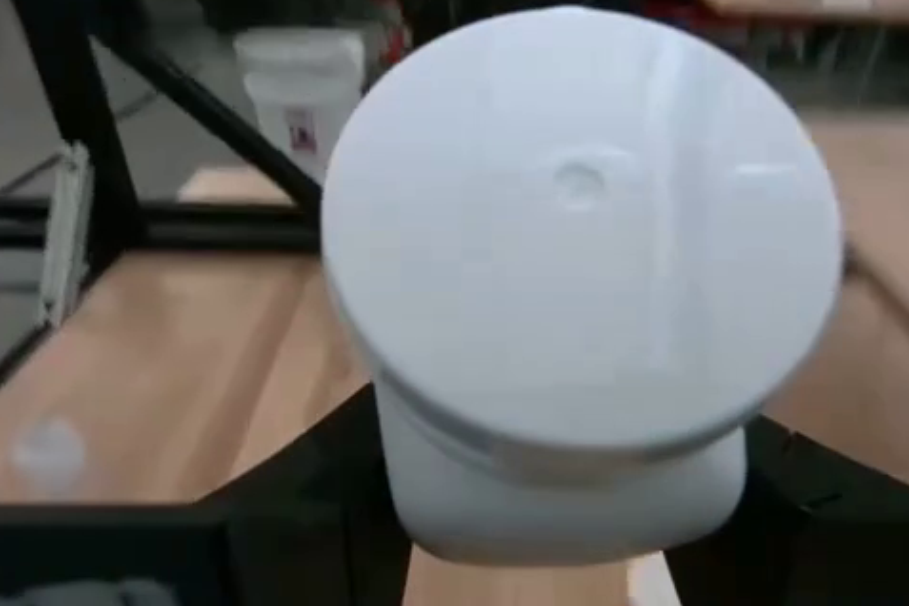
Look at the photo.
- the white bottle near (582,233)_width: 38 millimeters.
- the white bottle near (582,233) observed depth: 47 millimeters.
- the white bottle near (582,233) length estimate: 55 millimeters.
